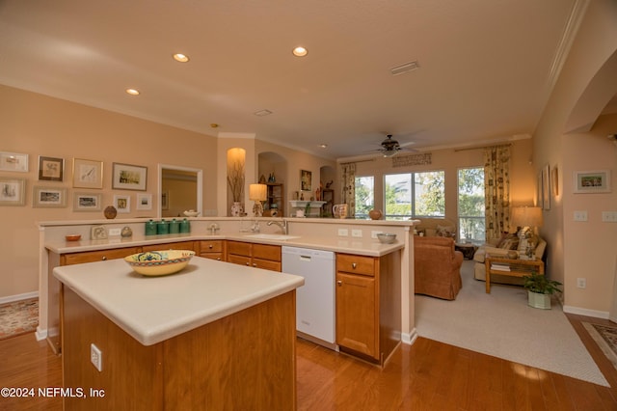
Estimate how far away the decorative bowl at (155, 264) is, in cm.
123.2
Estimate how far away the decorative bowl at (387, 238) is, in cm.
241.6
